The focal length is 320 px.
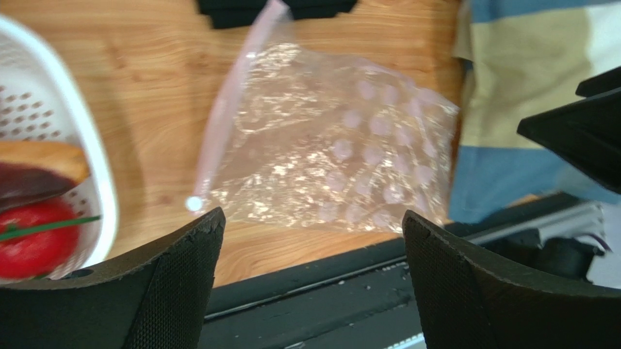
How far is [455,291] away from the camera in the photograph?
9.3 cm

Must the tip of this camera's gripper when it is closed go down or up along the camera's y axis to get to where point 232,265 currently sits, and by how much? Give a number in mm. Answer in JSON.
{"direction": "down", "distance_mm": 90}

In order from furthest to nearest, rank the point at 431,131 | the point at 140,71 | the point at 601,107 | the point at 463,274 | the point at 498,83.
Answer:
1. the point at 498,83
2. the point at 431,131
3. the point at 140,71
4. the point at 601,107
5. the point at 463,274

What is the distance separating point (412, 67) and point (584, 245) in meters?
0.348

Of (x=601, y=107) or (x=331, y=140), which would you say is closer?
(x=601, y=107)

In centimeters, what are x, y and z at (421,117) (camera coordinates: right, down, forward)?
(13.8, -7.8, 40.5)

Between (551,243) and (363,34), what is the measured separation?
1.345ft

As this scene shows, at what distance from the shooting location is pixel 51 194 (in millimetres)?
275

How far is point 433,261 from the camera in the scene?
11.0cm

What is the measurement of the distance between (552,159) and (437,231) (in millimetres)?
414

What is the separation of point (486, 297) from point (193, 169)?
13.95 inches

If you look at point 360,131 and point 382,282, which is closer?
point 360,131

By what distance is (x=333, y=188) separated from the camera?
0.391 meters

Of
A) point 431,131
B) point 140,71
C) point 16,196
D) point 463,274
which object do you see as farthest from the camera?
point 431,131

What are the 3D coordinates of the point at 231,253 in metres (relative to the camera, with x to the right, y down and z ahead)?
(-0.103, 0.094, 0.390)

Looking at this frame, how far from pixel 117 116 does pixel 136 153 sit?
4.5cm

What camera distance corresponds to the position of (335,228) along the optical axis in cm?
43.1

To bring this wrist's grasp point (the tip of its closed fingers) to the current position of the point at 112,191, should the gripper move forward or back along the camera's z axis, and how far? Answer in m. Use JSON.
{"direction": "forward", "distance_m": 0.121}

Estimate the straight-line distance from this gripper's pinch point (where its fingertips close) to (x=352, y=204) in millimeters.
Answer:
259

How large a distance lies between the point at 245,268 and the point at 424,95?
12.64 inches

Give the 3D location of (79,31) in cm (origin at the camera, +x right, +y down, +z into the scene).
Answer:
(-25.3, -15.7, 33.5)

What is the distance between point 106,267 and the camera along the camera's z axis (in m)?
0.080

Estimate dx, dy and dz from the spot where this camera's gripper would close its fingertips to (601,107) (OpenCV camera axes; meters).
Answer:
(0.177, -0.062, 0.042)

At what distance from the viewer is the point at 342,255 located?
1.460 feet

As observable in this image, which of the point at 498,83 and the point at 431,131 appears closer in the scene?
the point at 431,131

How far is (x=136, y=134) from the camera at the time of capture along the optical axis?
35.3 centimetres

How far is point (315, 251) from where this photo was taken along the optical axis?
430 mm
